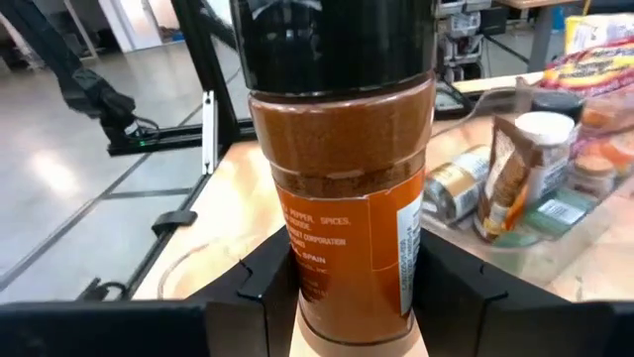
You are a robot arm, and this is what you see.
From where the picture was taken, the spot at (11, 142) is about 3.6 metres away.
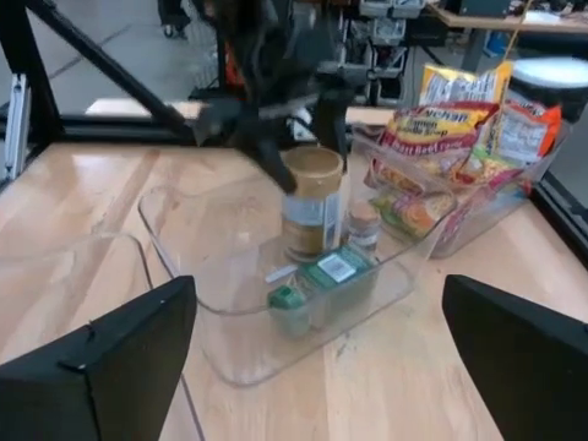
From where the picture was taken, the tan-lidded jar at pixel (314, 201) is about 0.4 metres away.
